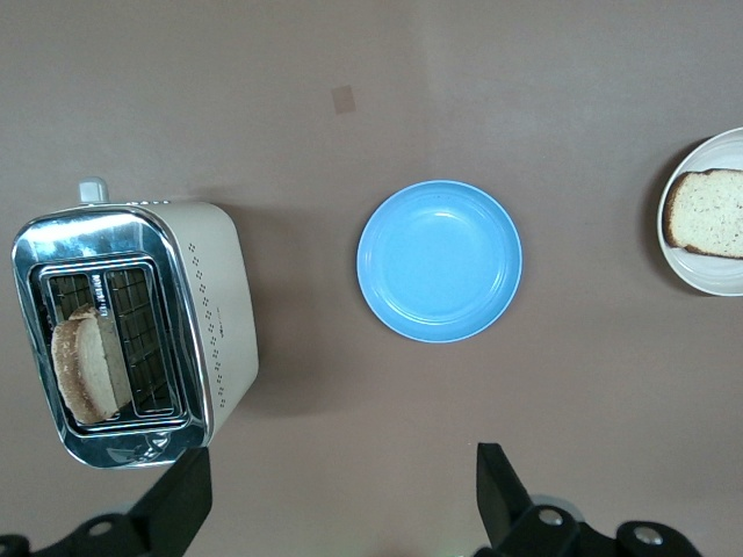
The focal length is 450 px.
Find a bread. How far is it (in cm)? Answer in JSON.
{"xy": [86, 347], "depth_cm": 37.9}
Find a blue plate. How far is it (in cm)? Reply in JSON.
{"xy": [439, 246], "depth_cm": 55.2}
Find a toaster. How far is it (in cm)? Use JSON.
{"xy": [158, 266], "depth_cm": 39.0}
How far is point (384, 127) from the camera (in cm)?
53.6
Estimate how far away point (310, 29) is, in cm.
51.8
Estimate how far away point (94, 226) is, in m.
0.383
